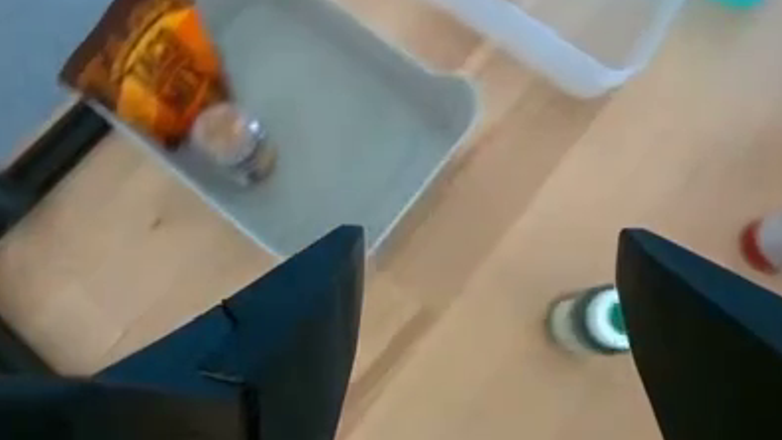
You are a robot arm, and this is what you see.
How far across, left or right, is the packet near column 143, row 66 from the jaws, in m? Left 0.164 m.
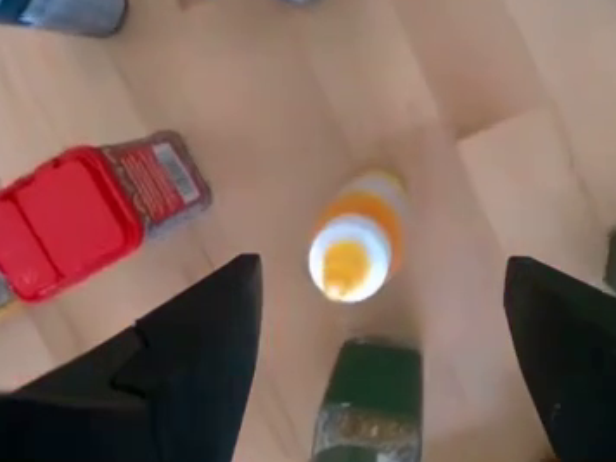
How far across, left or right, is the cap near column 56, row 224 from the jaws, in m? Left 0.120 m.
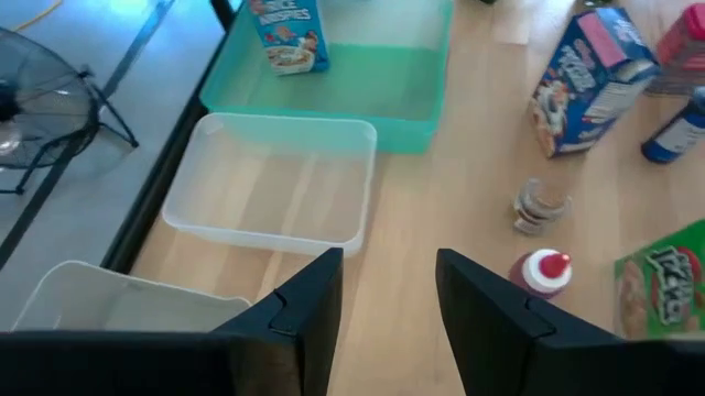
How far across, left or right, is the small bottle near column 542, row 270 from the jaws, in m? Right 0.114 m.
